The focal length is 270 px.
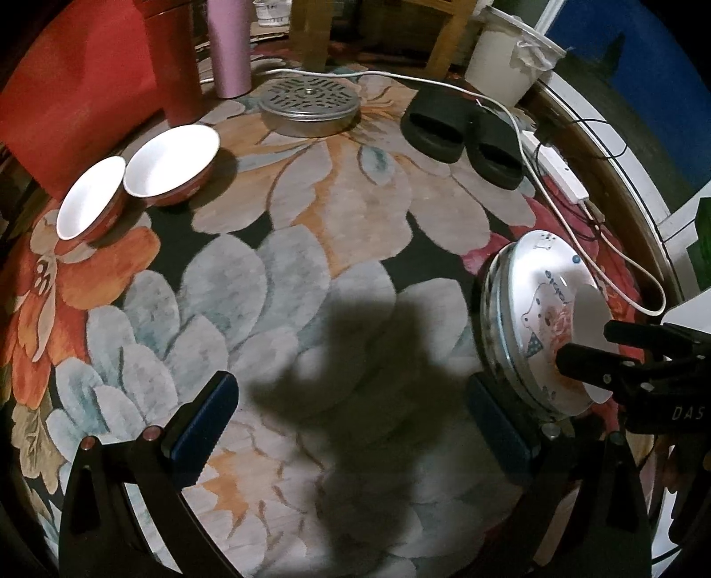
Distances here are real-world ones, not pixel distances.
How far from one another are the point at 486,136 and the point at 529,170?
4.24 inches

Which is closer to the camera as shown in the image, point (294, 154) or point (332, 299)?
point (332, 299)

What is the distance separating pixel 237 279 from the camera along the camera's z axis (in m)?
0.220

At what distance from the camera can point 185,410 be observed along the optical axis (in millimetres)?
76

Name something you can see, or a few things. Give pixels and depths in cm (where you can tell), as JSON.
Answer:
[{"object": "round metal perforated lid", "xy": [309, 102], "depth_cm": 27.8}, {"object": "white bucket", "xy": [507, 58]}, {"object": "red cylinder", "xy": [176, 67]}, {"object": "pink tumbler", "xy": [229, 49]}]

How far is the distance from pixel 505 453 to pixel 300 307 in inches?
7.26

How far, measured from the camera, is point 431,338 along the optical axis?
0.762 feet

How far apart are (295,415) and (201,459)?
124 millimetres

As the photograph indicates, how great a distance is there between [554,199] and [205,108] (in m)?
0.597

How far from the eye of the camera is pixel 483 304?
0.734ft

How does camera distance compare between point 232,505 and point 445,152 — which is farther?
point 445,152

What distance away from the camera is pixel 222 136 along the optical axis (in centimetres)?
28.2

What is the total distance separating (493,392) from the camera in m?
0.089

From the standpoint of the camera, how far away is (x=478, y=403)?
9.5 cm

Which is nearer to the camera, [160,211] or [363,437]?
[363,437]

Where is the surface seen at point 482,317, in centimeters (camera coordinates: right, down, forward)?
(11.2, 1.9, 22.2)

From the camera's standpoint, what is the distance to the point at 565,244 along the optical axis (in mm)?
233

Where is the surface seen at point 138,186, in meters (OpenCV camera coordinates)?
(-0.221, -0.113, 0.197)
